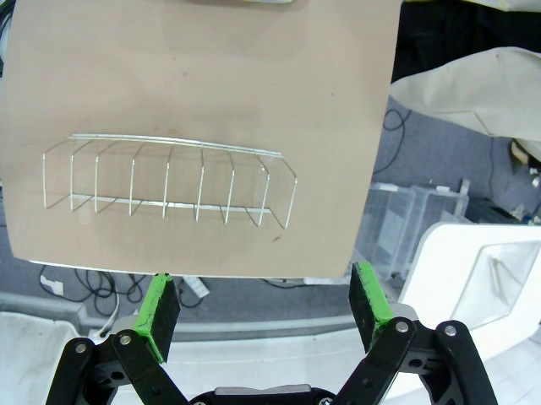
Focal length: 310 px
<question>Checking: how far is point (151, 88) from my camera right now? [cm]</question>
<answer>36.1 cm</answer>
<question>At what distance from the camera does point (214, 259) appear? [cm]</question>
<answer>46.7 cm</answer>
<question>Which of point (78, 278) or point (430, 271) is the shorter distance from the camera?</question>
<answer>point (430, 271)</answer>
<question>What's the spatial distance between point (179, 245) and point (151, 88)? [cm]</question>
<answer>23.1 cm</answer>
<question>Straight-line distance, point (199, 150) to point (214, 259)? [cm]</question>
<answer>16.9 cm</answer>
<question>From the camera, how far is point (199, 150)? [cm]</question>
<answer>40.6 cm</answer>
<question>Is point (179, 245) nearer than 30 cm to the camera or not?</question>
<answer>no</answer>
